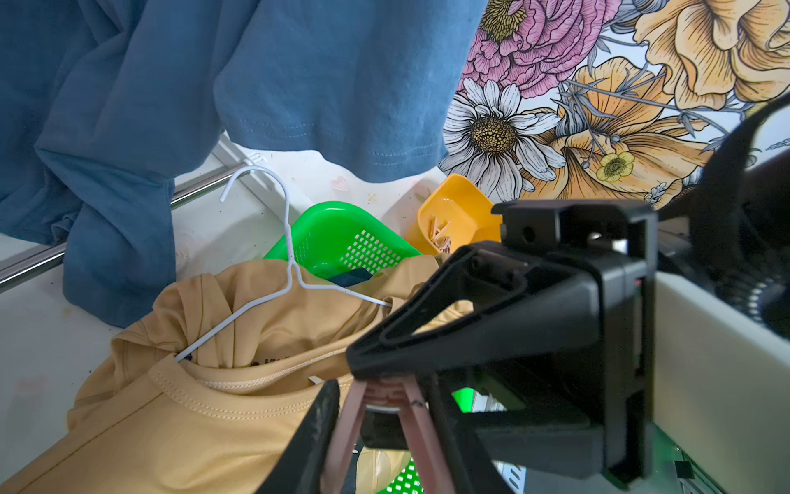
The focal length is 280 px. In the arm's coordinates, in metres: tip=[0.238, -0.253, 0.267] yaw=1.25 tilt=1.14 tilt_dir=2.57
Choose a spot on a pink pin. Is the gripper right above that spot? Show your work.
Pink pin: at (348, 423)
Spot straight below the gripper: (387, 395)
Error right in the image ≈ -0.017 m
Error up in the image ≈ -0.009 m
Image right, in the arm's axes = (cos(yaw), sin(yaw)) = (cos(1.25), sin(1.25)) = (0.315, 0.949)
Image up, in the arm's axes = (-sin(yaw), cos(yaw)) = (-0.949, 0.315)
Move = error right × image right + error up × image up = -0.017 × (0.315, 0.949) + (-0.009) × (-0.949, 0.315) = (0.003, -0.019) m
Goal = tip + move = (0.238, -0.253) + (0.003, -0.019) = (0.241, -0.272) m
Distance to move = √(0.003² + (-0.019)²) = 0.019 m
Lined up (within 0.02 m)? 0.019 < 0.02, so yes
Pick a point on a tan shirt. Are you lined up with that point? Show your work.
Tan shirt: at (192, 406)
Spot straight below the gripper: (387, 395)
Error right in the image ≈ -0.064 m
Error up in the image ≈ 0.005 m, ignoring height (the point only appears below the landing spot because of the viewpoint)
Image right, in the arm's axes = (cos(yaw), sin(yaw)) = (cos(1.25), sin(1.25)) = (0.315, 0.949)
Image up, in the arm's axes = (-sin(yaw), cos(yaw)) = (-0.949, 0.315)
Move = error right × image right + error up × image up = -0.064 × (0.315, 0.949) + 0.005 × (-0.949, 0.315) = (-0.025, -0.059) m
Goal = tip + move = (0.238, -0.253) + (-0.025, -0.059) = (0.213, -0.312) m
Distance to move = √((-0.025)² + (-0.059)²) = 0.064 m
Lined up (within 0.02 m)? 0.064 ≥ 0.02, so no
